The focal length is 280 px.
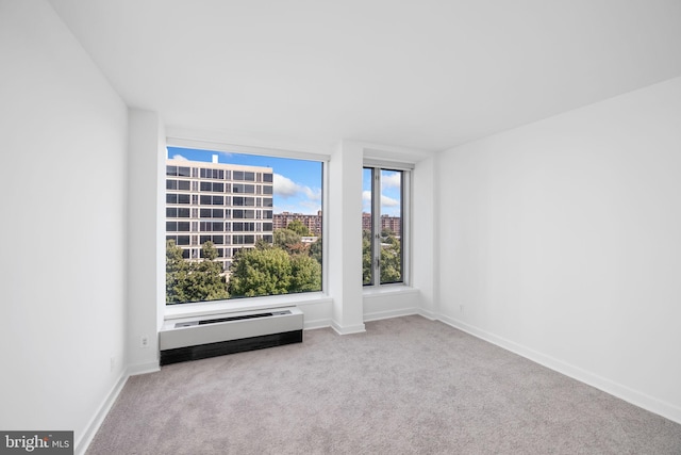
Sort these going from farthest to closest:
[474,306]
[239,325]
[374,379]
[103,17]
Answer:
[474,306]
[239,325]
[374,379]
[103,17]

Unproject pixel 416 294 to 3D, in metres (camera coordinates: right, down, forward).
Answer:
(1.25, 1.10, 4.67)

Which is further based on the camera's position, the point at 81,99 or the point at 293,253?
the point at 293,253

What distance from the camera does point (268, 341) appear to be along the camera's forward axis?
332 cm

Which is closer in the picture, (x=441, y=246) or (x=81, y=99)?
(x=81, y=99)

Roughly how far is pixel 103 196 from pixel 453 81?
2.85 meters

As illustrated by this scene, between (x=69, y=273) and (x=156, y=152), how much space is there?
1.51m

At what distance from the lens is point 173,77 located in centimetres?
218

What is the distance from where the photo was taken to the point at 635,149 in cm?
235

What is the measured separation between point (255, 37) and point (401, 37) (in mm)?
883

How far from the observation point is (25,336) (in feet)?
4.31

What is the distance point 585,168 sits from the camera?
2664 mm

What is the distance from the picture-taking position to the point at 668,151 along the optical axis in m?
2.17

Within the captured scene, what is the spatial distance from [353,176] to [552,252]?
2.38 metres

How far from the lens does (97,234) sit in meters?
2.07

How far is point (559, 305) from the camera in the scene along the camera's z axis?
2863 millimetres

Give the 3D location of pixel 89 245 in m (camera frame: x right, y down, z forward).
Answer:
(-1.71, 0.12, 1.95)

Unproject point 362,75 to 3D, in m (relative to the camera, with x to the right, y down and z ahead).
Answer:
(0.16, -1.15, 2.15)

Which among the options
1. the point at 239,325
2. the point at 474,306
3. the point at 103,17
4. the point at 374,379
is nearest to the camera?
the point at 103,17

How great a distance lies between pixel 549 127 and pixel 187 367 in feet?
14.5

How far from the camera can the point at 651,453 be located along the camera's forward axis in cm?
179

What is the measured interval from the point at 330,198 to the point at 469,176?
1956mm

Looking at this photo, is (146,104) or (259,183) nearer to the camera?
(146,104)
